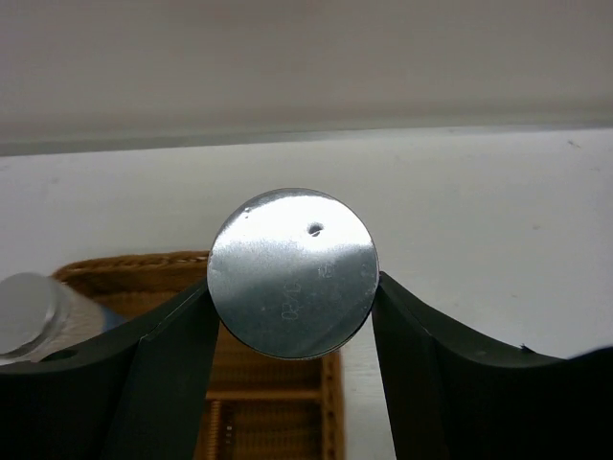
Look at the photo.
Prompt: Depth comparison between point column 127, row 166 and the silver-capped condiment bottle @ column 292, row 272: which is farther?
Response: Point column 127, row 166

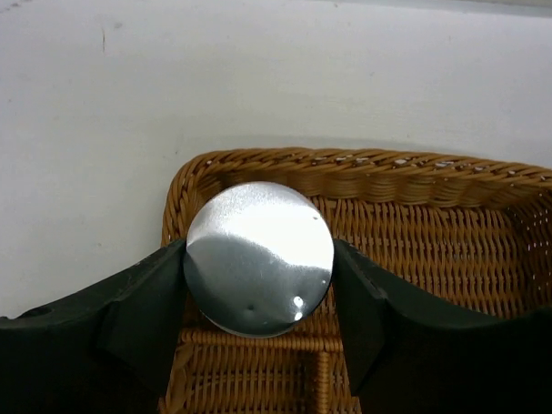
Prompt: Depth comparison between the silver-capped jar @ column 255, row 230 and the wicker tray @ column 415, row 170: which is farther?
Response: The wicker tray

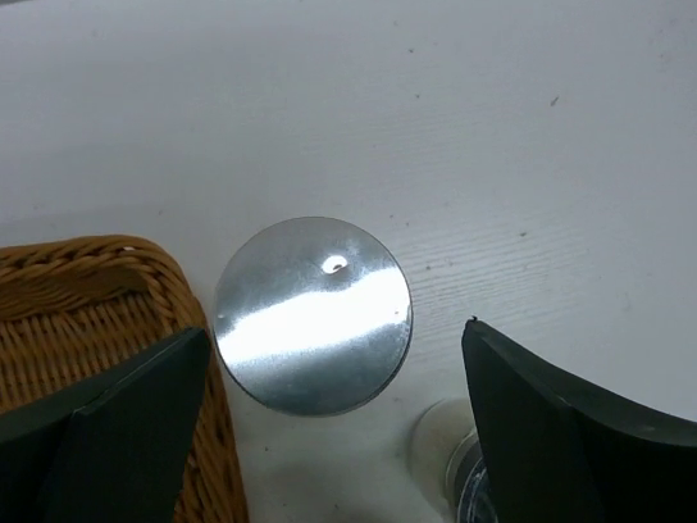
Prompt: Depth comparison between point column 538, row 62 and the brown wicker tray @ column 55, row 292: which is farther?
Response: Point column 538, row 62

